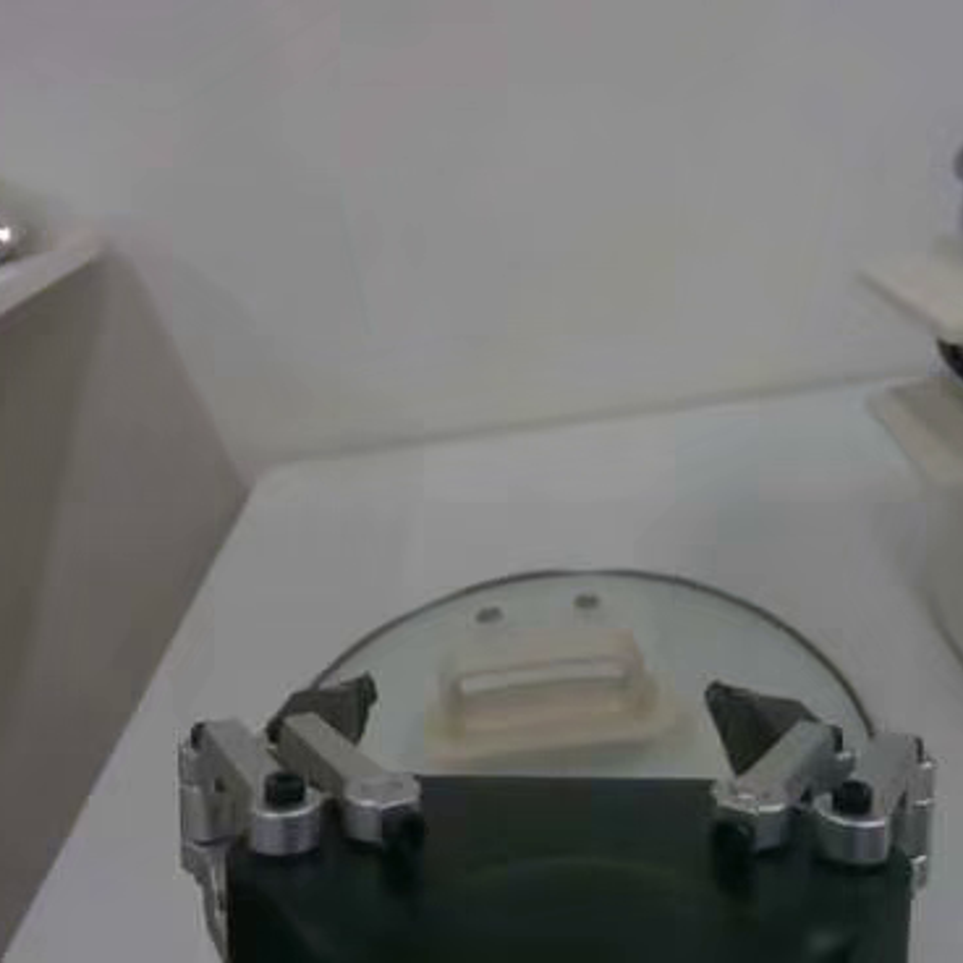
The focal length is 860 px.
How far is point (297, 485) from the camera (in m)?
0.667
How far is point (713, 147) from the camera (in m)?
0.594
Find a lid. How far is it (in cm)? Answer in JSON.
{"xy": [545, 673], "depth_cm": 38.8}
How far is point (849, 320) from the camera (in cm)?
65.2
